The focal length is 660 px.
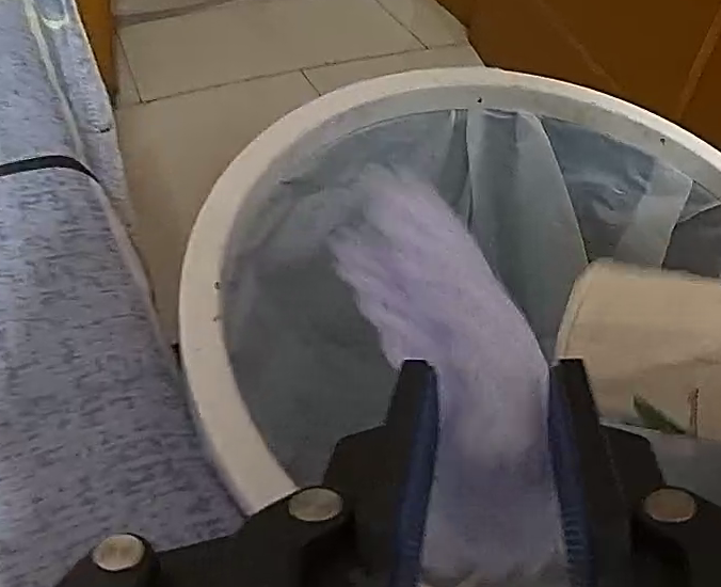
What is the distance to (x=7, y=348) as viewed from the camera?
163 millimetres

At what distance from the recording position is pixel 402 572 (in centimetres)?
7.6

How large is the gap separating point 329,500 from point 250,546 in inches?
0.50

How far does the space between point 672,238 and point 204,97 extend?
0.97 m

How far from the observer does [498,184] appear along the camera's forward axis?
297 millimetres

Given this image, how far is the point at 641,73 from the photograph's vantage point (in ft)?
2.59

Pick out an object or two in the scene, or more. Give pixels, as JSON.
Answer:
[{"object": "blurred lilac cloth", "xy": [443, 304]}]

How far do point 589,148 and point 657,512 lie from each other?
24.1 cm

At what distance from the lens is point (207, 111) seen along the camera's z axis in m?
1.07

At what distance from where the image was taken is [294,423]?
24.7 centimetres

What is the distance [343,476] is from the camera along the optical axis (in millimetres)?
91

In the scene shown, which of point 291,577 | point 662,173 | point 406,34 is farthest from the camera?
point 406,34

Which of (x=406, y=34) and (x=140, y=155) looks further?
(x=406, y=34)

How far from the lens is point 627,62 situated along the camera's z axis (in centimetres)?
81.4

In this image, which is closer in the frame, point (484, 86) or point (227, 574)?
point (227, 574)

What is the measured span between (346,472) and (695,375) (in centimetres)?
10.7

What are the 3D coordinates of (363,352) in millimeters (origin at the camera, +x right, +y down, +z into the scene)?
(1, 27, 304)

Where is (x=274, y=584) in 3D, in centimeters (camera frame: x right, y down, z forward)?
(-1.1, 3.3, 6.9)
